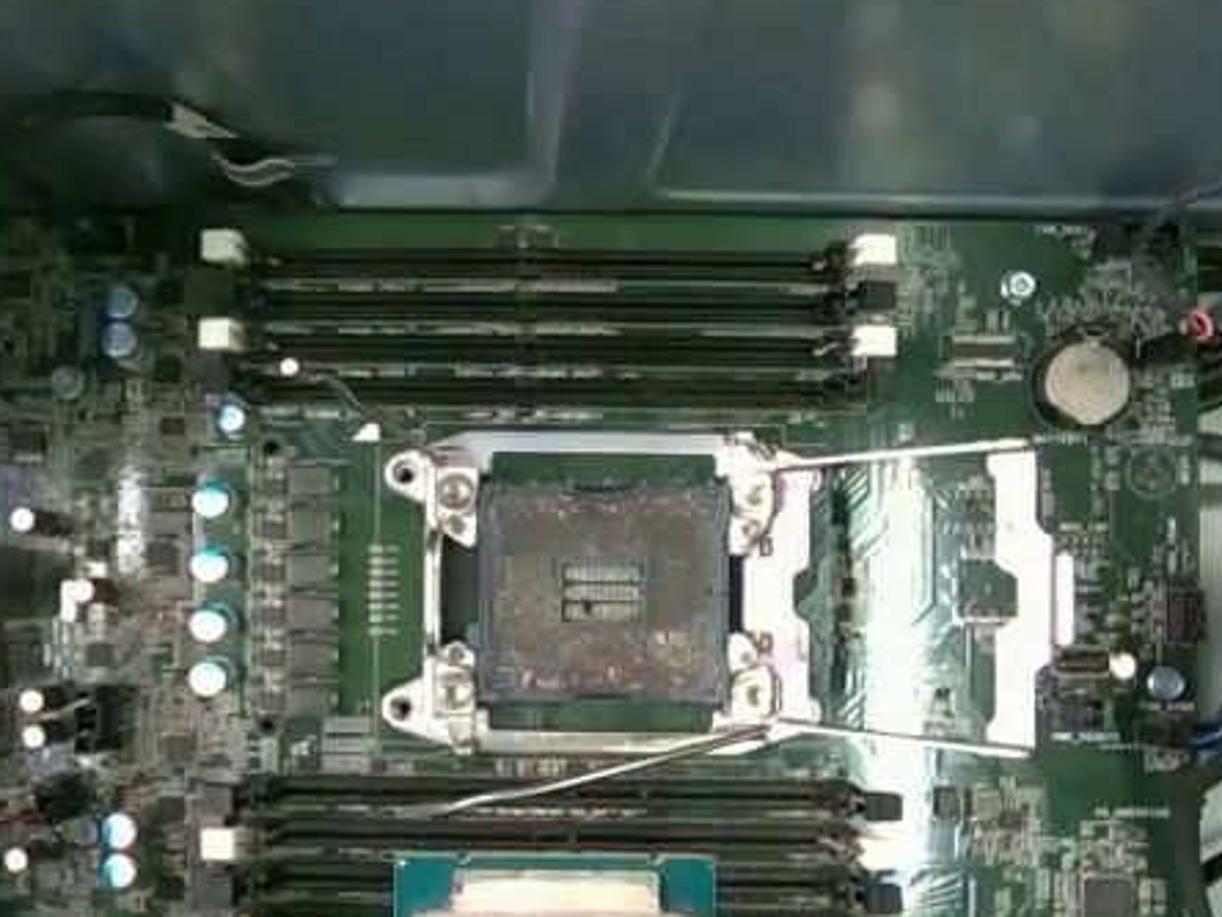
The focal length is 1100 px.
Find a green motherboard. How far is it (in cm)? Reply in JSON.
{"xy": [427, 513], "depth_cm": 25.6}
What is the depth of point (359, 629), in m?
0.26
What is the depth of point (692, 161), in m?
0.23
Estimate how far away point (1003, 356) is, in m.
0.26
